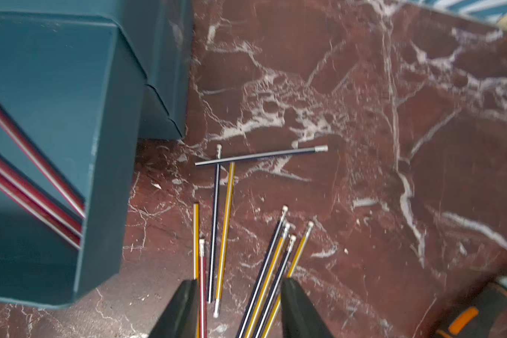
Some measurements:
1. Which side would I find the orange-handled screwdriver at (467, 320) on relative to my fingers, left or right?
right
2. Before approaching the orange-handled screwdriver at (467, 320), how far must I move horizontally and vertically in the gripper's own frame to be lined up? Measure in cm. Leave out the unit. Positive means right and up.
[25.9, -20.2]
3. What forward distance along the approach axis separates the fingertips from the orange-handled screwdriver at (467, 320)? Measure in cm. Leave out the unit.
11.4
